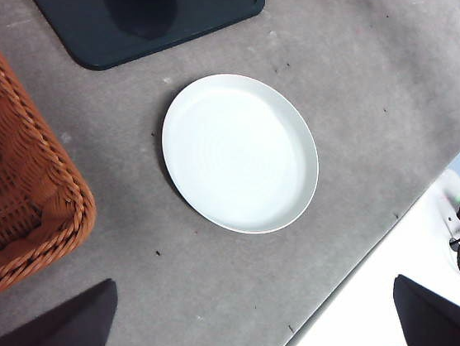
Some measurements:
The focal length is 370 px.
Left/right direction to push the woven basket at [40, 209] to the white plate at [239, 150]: right.
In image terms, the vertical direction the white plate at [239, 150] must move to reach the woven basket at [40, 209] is down.
